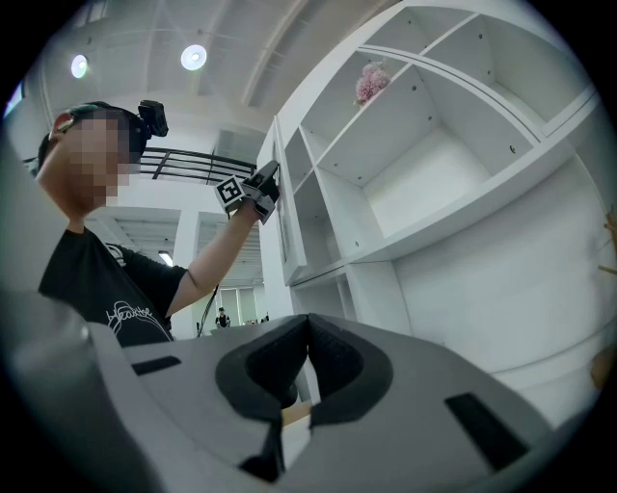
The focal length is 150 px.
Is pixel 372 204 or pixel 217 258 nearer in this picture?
pixel 217 258

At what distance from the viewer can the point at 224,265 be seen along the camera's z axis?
36.6 centimetres

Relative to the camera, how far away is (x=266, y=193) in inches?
15.45

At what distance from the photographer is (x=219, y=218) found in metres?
1.720

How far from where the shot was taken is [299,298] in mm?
500

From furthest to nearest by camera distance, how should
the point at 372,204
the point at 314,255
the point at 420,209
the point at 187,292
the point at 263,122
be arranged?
the point at 263,122
the point at 314,255
the point at 372,204
the point at 420,209
the point at 187,292

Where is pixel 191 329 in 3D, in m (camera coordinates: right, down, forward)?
(-1.067, 0.772, 1.004)

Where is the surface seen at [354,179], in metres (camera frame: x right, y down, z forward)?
(0.170, -0.245, 0.501)

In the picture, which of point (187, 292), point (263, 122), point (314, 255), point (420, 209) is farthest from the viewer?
point (263, 122)

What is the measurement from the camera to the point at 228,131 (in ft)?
8.774

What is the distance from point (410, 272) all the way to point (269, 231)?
1310mm

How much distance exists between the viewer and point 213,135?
2521 mm

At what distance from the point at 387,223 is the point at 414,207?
10.5 centimetres

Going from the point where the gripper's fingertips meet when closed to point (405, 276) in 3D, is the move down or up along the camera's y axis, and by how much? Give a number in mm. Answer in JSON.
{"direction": "down", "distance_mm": 45}

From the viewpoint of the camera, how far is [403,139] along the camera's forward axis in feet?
1.145

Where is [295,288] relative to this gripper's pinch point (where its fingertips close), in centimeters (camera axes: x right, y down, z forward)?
(-3.8, 9.7, 38.7)

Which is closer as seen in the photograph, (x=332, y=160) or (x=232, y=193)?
(x=232, y=193)

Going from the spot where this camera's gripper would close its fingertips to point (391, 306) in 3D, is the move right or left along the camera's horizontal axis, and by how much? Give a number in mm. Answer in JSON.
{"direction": "right", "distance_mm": 230}

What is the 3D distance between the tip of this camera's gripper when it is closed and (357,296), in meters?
0.219

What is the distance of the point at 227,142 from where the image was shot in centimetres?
292.2

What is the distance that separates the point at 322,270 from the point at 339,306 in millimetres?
295

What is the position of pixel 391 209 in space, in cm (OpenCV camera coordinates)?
(28.4, -12.3, 44.9)

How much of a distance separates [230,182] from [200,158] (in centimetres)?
279.6

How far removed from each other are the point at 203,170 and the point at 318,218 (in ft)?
7.936

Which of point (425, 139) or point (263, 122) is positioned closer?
point (425, 139)

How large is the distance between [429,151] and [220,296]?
671.8cm

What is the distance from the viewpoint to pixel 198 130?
235.4 centimetres
